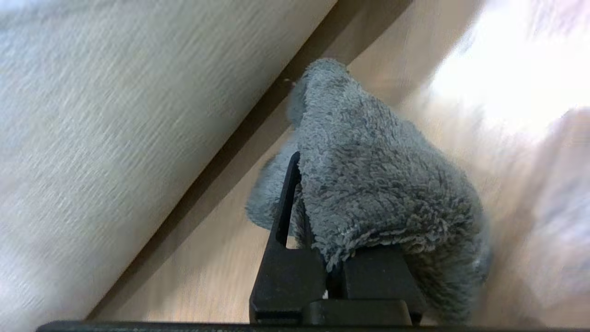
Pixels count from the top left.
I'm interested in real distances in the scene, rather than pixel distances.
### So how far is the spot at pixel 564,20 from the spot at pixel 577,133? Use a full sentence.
The Euclidean distance from the spot at pixel 564,20 to the spot at pixel 577,133 measures 4.9 cm.

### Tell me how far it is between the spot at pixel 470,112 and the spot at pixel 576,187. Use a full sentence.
A string stretched from the spot at pixel 470,112 to the spot at pixel 576,187 would measure 5.3 cm.

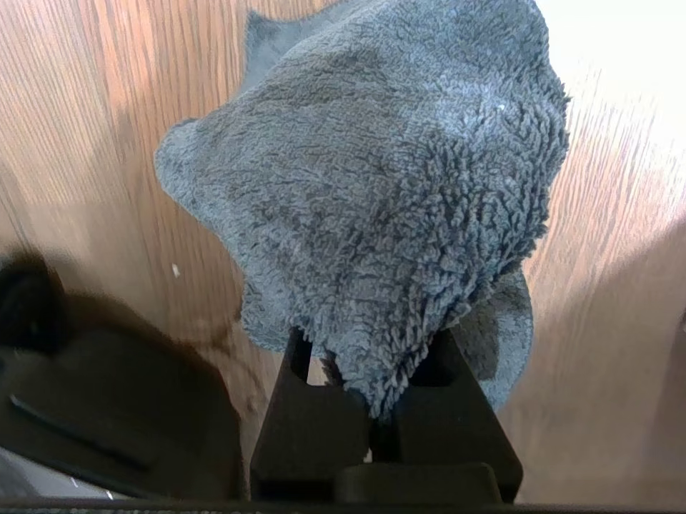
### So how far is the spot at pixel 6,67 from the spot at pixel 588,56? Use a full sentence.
The Euclidean distance from the spot at pixel 6,67 to the spot at pixel 588,56 measures 51.1 cm.

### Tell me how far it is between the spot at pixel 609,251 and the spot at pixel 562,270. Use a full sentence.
A string stretched from the spot at pixel 609,251 to the spot at pixel 562,270 would measure 5.2 cm.

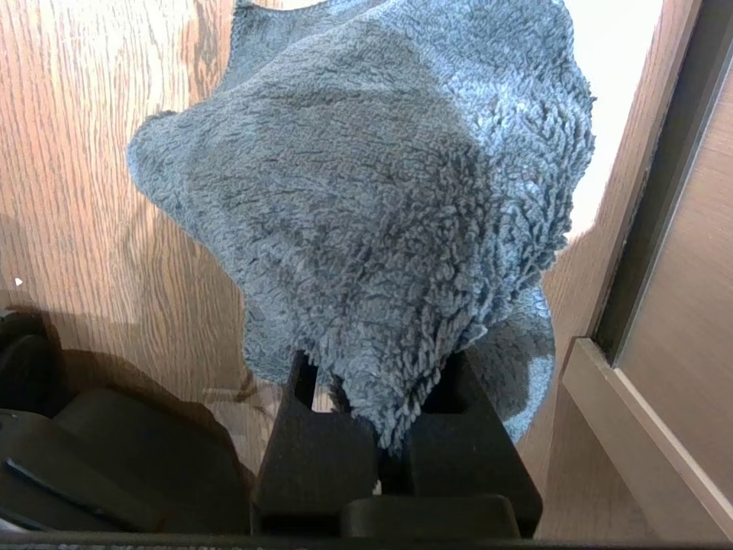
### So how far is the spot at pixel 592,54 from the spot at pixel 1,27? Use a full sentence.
The Euclidean distance from the spot at pixel 592,54 to the spot at pixel 1,27 measures 48.3 cm.

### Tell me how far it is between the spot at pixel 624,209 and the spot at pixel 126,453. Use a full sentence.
A string stretched from the spot at pixel 624,209 to the spot at pixel 126,453 would measure 50.2 cm.

